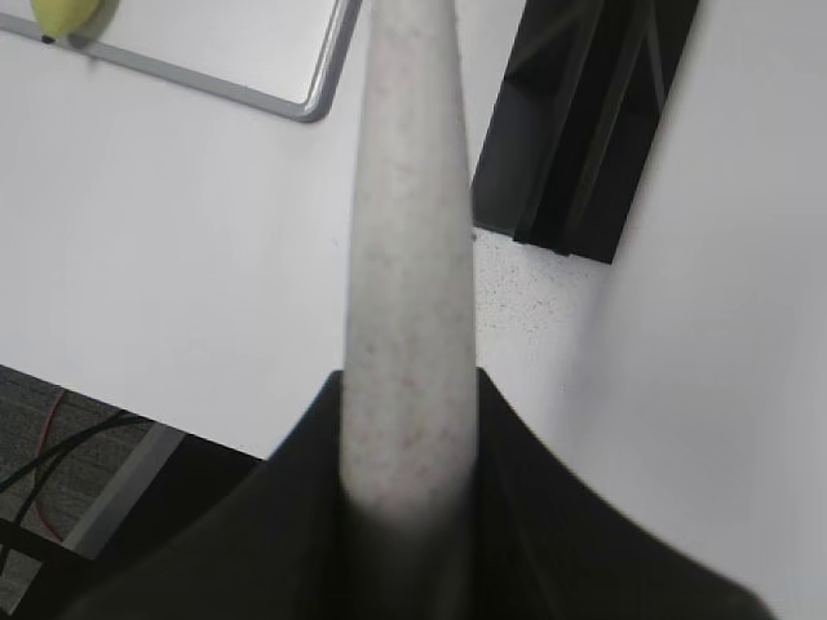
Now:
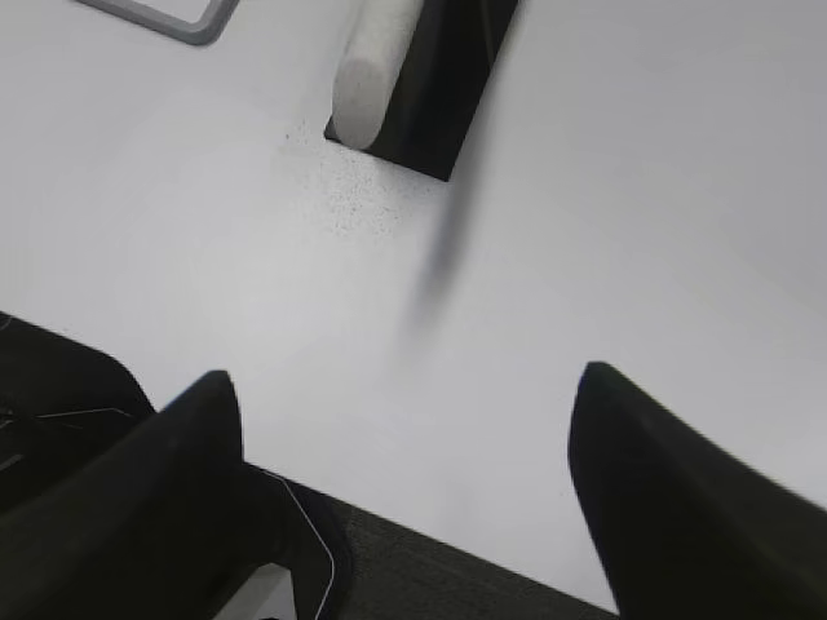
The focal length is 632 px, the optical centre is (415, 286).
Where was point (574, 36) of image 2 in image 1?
[777, 47]
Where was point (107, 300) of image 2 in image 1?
[275, 414]
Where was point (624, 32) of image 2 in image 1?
out of view
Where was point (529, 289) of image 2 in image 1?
[713, 387]
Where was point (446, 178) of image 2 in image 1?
[609, 261]
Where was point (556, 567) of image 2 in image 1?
out of view
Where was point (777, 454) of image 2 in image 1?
out of view
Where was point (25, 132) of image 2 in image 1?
[162, 246]
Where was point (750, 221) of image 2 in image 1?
out of view
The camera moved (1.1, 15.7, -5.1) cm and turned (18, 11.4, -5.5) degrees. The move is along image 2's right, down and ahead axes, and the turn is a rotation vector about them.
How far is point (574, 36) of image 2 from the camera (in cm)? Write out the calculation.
Match in image 1: (777, 47)
Lens distortion: small
With the camera's turn undone = (777, 47) rotated by (-18, -11.4, 5.5) degrees = (620, 292)
Shift in y = 292 − 36 = 256 px
Pixels from centre = 292 − 286 = 6 px
Depth = (focal length × move down − pixels from centre × move ahead) / shift = (632 × 15.7 − 6 × (-5.1)) / 256 = (9922.4 − (-30.6)) / 256 = 9953 / 256 = 38.9 cm
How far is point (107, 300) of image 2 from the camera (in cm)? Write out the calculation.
Match in image 1: (275, 414)
Lens distortion: small
With the camera's turn undone = (275, 414) rotated by (-18, -11.4, 5.5) degrees = (81, 638)
Shift in y = 638 − 300 = 338 px
Pixels from centre = 638 − 286 = 352 px
Depth = (focal length × move down − pixels from centre × move ahead) / shift = (632 × 15.7 − 352 × (-5.1)) / 338 = (9922.4 − (-1795.2)) / 338 = 11717.6 / 338 = 34.7 cm
